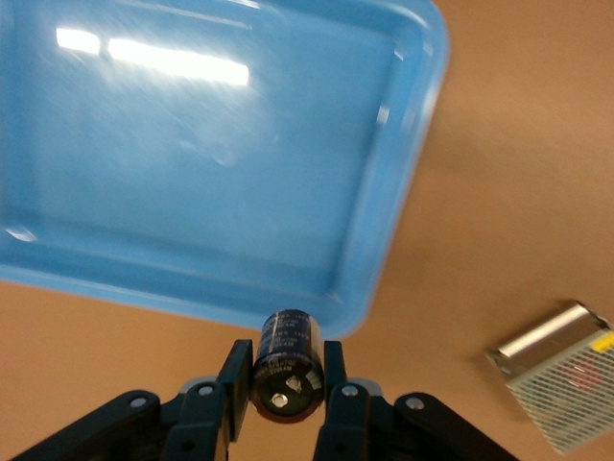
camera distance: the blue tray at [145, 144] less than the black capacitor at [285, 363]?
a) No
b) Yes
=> a) No
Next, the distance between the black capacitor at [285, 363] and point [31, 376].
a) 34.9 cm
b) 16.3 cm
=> a) 34.9 cm
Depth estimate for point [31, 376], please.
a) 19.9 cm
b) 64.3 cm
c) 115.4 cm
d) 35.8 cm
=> d) 35.8 cm
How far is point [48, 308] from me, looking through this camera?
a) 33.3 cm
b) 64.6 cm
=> a) 33.3 cm
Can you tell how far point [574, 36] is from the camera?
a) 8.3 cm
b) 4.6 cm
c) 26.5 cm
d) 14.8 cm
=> c) 26.5 cm
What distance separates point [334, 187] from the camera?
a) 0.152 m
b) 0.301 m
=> b) 0.301 m
